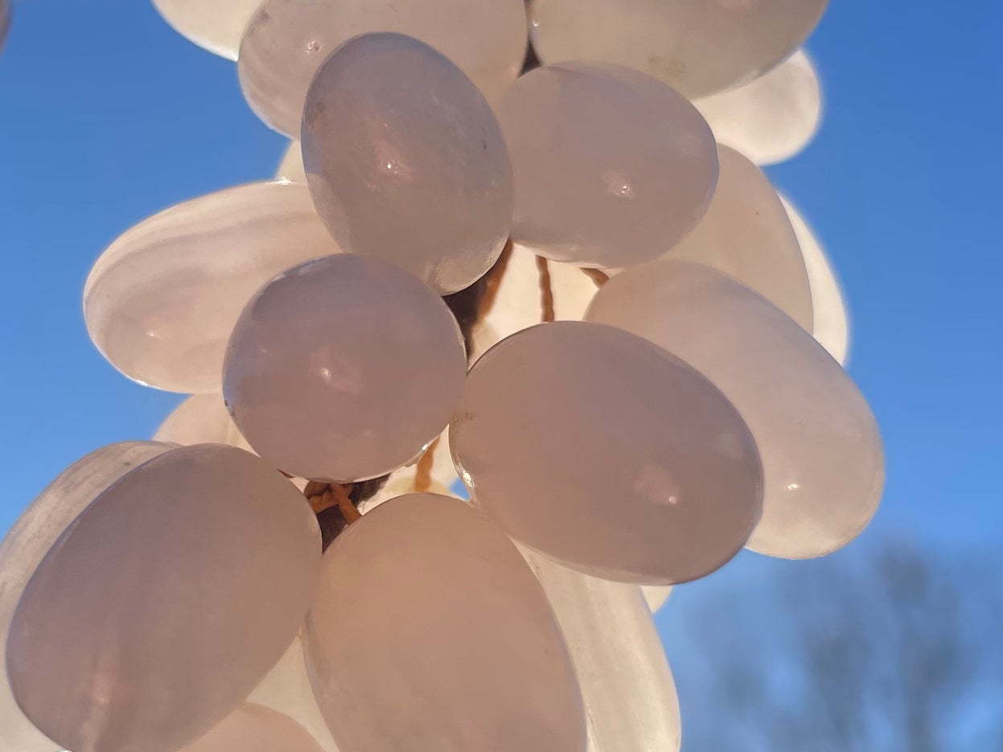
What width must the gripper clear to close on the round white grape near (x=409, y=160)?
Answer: 2.1 cm
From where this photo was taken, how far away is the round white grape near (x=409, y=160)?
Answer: 11.4 cm
